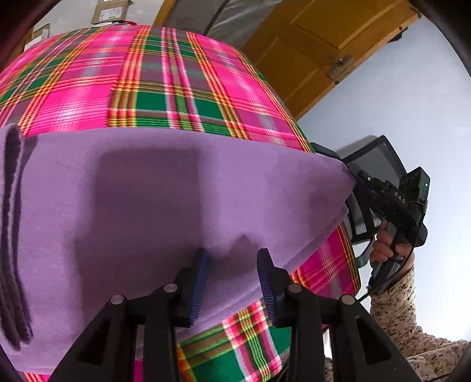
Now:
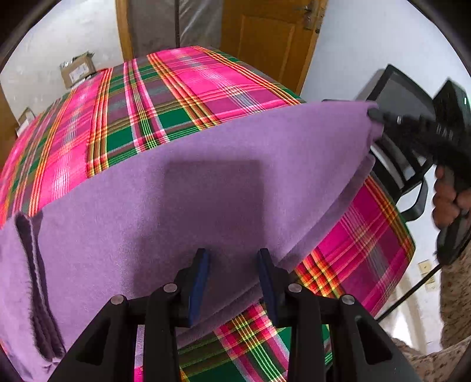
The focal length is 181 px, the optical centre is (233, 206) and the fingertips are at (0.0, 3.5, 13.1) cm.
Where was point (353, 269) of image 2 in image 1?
[320, 288]
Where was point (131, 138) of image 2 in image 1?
[165, 107]
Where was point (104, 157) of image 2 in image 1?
[132, 112]
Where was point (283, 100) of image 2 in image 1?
[296, 136]
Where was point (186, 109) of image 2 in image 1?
[219, 106]
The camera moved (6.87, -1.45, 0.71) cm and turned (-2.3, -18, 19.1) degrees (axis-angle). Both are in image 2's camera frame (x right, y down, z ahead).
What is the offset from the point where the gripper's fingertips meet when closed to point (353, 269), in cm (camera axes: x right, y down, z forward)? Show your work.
Match in image 1: (320, 288)
Lens distortion: large, but it mostly cancels out here
With the camera's turn undone = (320, 288) rotated by (2.3, 18, -19.1) degrees = (432, 248)
Disparity in x = 432 - 353 = 79 px
Pixels from centre = 432 - 233 = 199 px
Depth = (focal length · move right - pixels from centre · move ahead) / disparity = (181 · 6.87 - 199 · 0.71) / 79 = (1243.47 - 141.29) / 79 = 1102.18 / 79 = 14.0 cm
Right of the camera ≈ 11.7 cm
Down from the camera ≈ 6.1 cm
Offset = (right, down, depth) - fingertips = (11.7, 6.1, 14.0) - (0.0, 3.5, 13.1) = (11.7, 2.6, 0.9) cm
Between the fingers? no
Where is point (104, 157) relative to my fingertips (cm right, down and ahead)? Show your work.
Match in image 1: (132, 112)
Lens distortion: too large to triangulate
Depth ≈ 16.8 cm
Right of the camera ≈ -15.2 cm
Down from the camera ≈ -5.8 cm
Offset = (right, down, depth) - fingertips = (-15.2, -5.8, 16.8) - (0.0, 3.5, 13.1) = (-15.2, -9.3, 3.7) cm
Between the fingers? no
